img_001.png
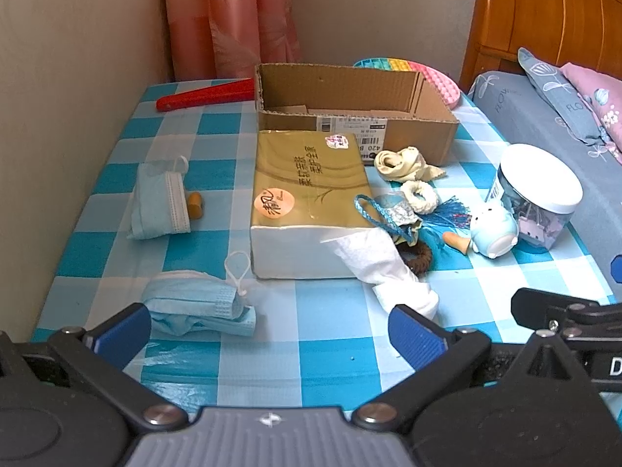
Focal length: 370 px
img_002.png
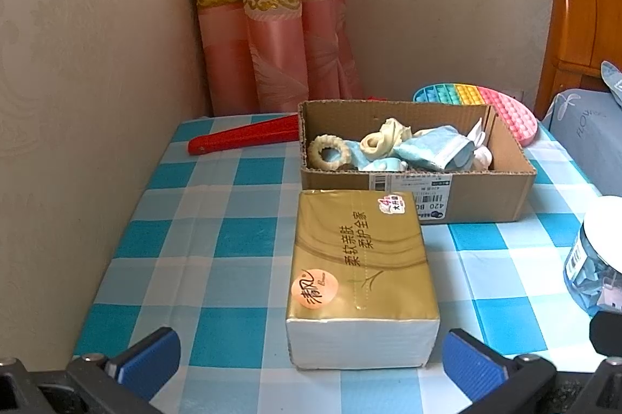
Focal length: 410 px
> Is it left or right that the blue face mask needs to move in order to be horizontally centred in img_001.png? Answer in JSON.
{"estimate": "right"}
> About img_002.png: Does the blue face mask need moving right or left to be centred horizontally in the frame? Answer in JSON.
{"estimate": "left"}
